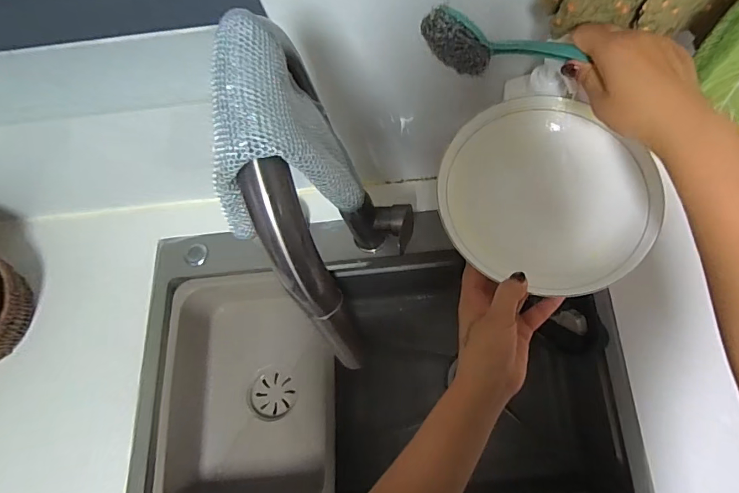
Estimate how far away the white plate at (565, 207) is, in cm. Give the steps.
Endpoints: (437, 196), (665, 196)
True size: about 22.0 cm
Apparent size = 665 - 437 = 228 px
Focal length: about 440 px
Depth = focal length * true size / apparent size = 440 * 22.0 / 228 = 42.5 cm
